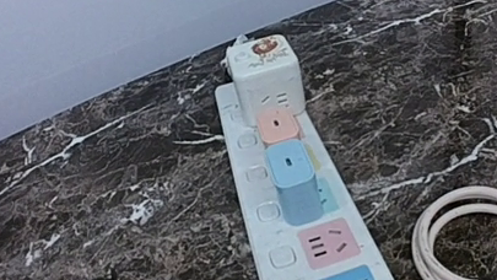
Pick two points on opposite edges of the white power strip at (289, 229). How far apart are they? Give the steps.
Actual span ≈ 7.6 cm
Endpoints: (250, 241), (357, 211)
Span in pixels = √((357 - 250)² + (241 - 211)²) = 111 px
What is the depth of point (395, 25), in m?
0.569
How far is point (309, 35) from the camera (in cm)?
58.0
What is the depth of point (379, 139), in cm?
38.2
